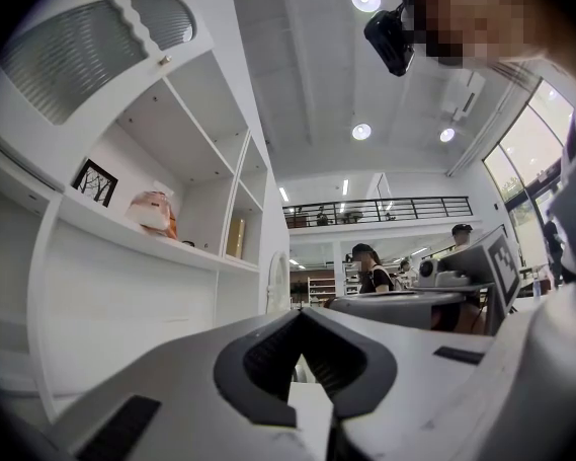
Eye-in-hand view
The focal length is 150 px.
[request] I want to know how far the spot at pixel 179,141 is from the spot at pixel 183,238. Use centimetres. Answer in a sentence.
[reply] From the spot at pixel 179,141 to the spot at pixel 183,238 it is 31.0 centimetres.
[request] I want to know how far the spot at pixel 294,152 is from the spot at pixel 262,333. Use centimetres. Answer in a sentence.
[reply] From the spot at pixel 294,152 to the spot at pixel 262,333 it is 350.7 centimetres.
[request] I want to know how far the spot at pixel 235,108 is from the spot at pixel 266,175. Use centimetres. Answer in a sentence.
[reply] From the spot at pixel 235,108 to the spot at pixel 266,175 it is 39.4 centimetres.
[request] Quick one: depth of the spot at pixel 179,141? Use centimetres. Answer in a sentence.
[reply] The camera depth at the spot at pixel 179,141 is 34.9 centimetres.
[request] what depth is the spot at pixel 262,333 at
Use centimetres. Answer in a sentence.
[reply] The range from the camera to the spot at pixel 262,333 is 7.0 centimetres.
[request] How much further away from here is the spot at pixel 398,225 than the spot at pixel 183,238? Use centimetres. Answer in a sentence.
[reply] Seen from the camera, the spot at pixel 398,225 lies further off than the spot at pixel 183,238 by about 226.1 centimetres.
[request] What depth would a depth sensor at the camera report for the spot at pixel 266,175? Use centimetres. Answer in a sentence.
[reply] Seen from the camera, the spot at pixel 266,175 lies at a depth of 85.9 centimetres.
